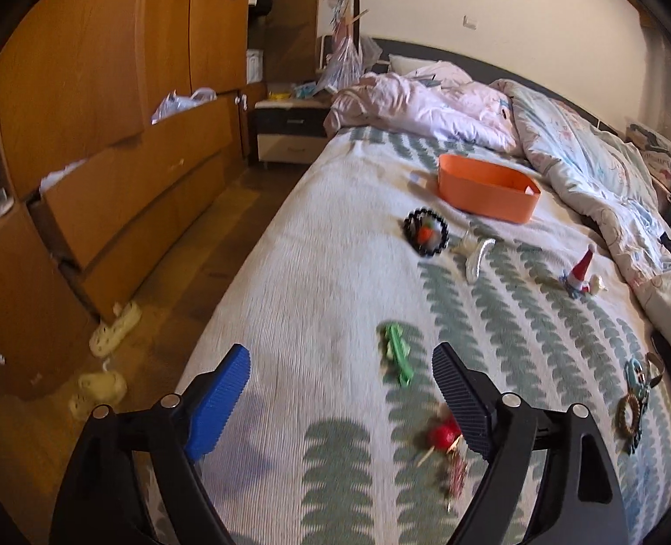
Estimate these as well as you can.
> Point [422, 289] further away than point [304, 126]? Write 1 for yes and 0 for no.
0
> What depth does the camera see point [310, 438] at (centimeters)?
16.3
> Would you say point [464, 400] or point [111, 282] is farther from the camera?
point [111, 282]
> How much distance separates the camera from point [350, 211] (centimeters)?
38.7
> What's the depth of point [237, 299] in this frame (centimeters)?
27.7
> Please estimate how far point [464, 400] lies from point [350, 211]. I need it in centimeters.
33.6
